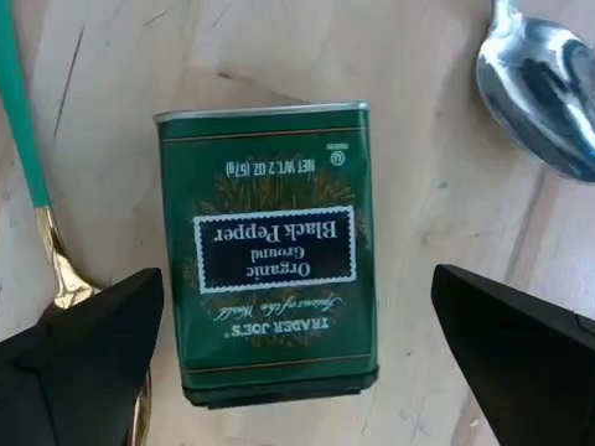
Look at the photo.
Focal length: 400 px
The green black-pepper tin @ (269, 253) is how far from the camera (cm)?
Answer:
10.9 cm.
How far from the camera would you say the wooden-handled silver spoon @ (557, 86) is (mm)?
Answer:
132 mm.
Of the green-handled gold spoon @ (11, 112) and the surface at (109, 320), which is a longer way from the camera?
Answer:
The green-handled gold spoon @ (11, 112).
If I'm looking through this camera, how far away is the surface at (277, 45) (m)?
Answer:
0.134 m.
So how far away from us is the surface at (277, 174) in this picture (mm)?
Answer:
106 mm.
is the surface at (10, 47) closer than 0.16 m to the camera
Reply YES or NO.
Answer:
YES.
